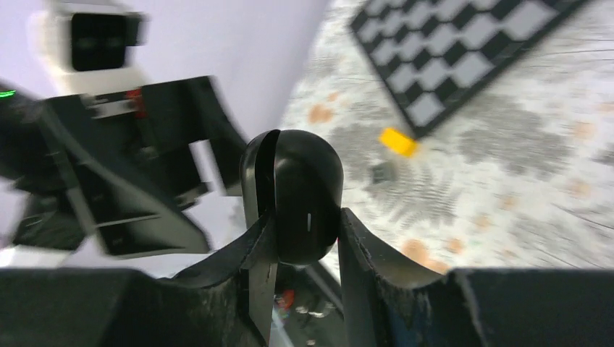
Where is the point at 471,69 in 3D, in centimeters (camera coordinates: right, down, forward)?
(20.0, -13.4, 38.4)

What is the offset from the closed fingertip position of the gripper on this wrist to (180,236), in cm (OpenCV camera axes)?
(-7.1, 1.4, 2.3)

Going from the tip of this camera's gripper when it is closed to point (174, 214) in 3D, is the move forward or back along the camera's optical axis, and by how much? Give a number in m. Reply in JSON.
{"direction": "forward", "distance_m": 0.019}

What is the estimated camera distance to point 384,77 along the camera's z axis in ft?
1.616

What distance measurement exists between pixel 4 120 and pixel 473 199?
439mm

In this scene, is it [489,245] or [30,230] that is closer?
[30,230]

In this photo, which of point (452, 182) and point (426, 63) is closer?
point (452, 182)

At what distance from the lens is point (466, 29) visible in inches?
15.79

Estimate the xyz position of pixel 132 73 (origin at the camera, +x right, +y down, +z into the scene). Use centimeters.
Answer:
(-13.6, -7.9, 23.7)

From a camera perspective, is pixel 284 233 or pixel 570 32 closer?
pixel 284 233

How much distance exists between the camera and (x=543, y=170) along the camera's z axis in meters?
0.320

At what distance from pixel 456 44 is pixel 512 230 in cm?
24.5

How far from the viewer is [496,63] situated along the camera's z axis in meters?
0.364

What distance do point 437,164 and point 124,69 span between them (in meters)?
0.364

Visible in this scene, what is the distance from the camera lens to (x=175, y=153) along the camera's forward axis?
25.1 centimetres

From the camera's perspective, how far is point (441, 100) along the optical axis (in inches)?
16.03

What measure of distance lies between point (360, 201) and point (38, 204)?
0.398 m

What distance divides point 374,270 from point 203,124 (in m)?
0.210

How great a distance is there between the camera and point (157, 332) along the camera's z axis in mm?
42

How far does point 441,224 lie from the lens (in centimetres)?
39.4

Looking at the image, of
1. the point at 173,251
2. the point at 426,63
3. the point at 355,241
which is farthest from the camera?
the point at 426,63

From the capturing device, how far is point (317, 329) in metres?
0.517

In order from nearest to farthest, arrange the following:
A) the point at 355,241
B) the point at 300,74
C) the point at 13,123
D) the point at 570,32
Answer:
1. the point at 355,241
2. the point at 13,123
3. the point at 570,32
4. the point at 300,74

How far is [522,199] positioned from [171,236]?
1.119 ft

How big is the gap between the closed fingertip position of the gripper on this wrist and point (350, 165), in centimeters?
40.3

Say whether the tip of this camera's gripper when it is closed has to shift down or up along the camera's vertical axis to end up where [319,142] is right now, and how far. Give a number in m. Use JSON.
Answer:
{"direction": "up", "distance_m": 0.032}

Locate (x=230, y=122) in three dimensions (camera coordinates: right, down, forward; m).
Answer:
(-0.063, -0.043, 0.247)
